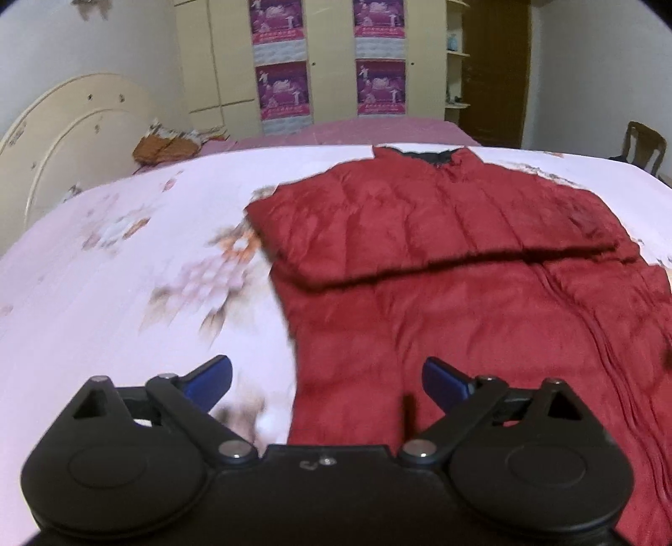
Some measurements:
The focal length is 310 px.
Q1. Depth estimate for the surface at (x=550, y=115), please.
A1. Roughly 2.275 m.

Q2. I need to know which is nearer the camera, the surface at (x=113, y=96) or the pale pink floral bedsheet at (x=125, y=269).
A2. The pale pink floral bedsheet at (x=125, y=269).

